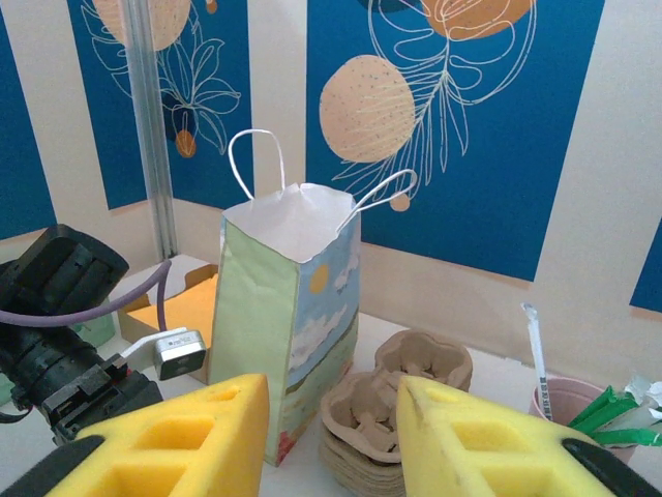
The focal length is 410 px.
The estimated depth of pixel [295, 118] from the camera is seventy-four centimetres.
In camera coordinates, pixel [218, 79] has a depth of seventy-nine centimetres.
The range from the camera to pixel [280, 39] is seventy centimetres.
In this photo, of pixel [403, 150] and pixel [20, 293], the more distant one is pixel [403, 150].
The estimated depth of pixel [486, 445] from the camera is seven centimetres.
